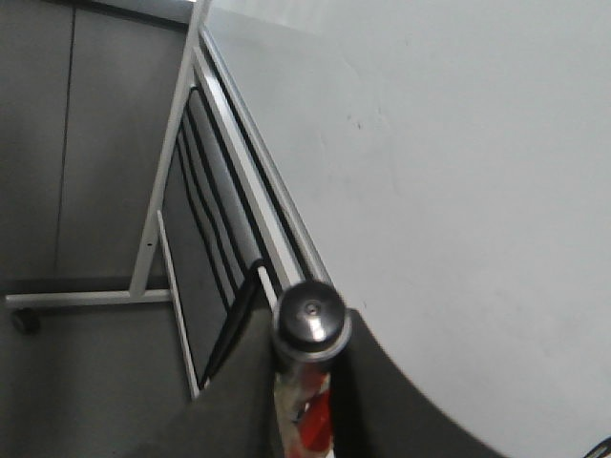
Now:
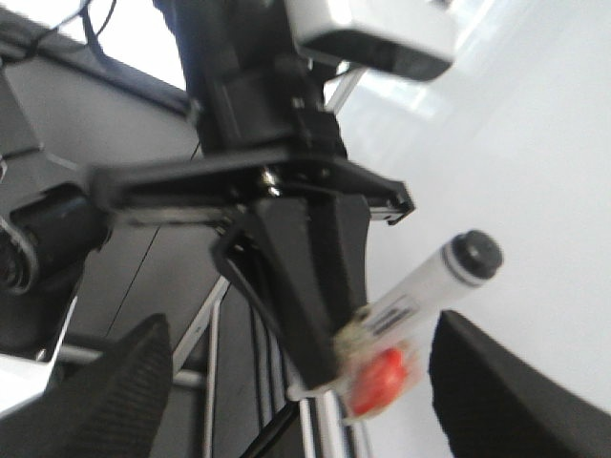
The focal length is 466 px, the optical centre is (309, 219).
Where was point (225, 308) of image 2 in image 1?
[168, 212]
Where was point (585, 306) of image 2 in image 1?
[529, 39]
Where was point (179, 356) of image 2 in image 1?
[138, 278]
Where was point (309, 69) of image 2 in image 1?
out of view
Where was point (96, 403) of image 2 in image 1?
on the gripper
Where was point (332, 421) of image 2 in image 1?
[289, 276]
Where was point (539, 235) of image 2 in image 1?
out of view
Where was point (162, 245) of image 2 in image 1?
[79, 161]
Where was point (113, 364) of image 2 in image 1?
on the gripper
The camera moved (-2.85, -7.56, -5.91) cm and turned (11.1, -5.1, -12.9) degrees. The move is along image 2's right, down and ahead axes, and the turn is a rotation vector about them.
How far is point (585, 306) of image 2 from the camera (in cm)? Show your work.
Match in image 1: (529, 39)
Lens distortion: small
Without the rotation = (529, 39) rotated by (-11.1, 5.1, 12.9) degrees = (596, 187)
Shift in y = 187 - 306 = -119 px
Pixels from centre = 187 - 219 = -32 px
Depth = (focal length · move down - pixels from centre · move ahead) / shift = (466 · (-7.56) - (-32) · (-5.91)) / (-119) = (-3522.96 - 189.12) / (-119) = -3712.08 / (-119) = 31.2 cm
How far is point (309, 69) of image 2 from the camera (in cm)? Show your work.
Match in image 1: out of view, so can't triangulate
Depth by eye ≈ 21.8 cm
